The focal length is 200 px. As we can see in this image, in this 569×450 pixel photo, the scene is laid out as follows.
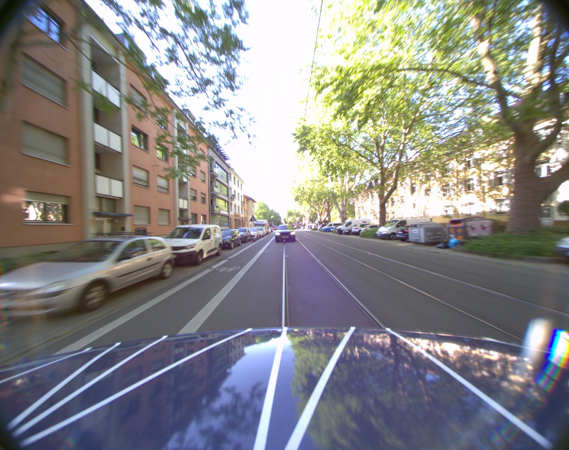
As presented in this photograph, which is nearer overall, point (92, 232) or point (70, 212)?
point (70, 212)

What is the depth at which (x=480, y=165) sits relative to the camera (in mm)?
22963

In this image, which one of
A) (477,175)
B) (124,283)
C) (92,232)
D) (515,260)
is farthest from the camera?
(477,175)

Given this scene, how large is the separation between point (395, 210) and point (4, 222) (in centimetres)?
4687

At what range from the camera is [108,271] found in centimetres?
442

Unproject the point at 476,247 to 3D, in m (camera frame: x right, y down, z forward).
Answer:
(9.05, 0.94, 9.49)

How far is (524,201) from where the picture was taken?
893 cm

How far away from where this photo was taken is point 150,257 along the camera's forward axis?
5.77m

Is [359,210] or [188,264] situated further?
[359,210]

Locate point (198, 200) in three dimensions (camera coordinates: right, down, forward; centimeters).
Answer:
(-1084, -327, 2491)

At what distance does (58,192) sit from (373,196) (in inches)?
2068

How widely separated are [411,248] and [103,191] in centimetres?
1928

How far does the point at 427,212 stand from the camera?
31767 mm

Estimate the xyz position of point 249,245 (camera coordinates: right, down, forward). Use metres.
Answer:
(-3.19, 1.67, 17.82)

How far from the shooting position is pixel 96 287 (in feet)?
13.2

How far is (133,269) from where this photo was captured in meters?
5.02

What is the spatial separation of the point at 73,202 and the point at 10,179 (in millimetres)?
2372

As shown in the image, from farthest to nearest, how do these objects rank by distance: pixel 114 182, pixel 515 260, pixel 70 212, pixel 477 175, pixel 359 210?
pixel 359 210, pixel 477 175, pixel 114 182, pixel 70 212, pixel 515 260

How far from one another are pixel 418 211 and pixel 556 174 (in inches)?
1083

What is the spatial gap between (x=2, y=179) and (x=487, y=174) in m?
36.4

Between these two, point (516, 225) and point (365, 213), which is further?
point (365, 213)

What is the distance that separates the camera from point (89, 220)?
10.7m

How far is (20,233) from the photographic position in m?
8.07
